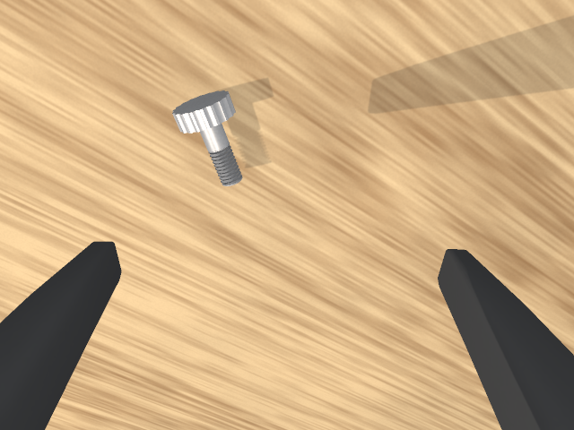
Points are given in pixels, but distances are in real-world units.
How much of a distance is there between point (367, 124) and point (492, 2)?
51 mm

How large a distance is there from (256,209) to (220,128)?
40 mm

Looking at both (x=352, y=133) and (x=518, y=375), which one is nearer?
(x=518, y=375)

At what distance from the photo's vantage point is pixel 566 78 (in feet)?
0.445

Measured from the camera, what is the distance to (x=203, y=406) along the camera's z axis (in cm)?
23.3

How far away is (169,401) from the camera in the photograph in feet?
0.756

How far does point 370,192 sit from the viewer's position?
0.159 metres

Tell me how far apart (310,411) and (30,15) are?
225 mm

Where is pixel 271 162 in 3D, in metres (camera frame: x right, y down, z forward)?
(-0.006, -0.020, 0.152)

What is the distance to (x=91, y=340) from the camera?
204 mm

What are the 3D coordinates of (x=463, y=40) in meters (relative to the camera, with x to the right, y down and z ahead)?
(0.056, -0.055, 0.130)

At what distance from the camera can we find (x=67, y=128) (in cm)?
14.6

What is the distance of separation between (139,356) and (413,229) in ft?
0.493

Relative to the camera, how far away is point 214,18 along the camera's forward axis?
127 mm

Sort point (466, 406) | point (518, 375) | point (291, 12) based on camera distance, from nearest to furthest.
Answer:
point (518, 375) < point (291, 12) < point (466, 406)

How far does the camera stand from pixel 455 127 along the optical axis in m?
0.145

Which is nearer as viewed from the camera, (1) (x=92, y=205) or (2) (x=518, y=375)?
(2) (x=518, y=375)
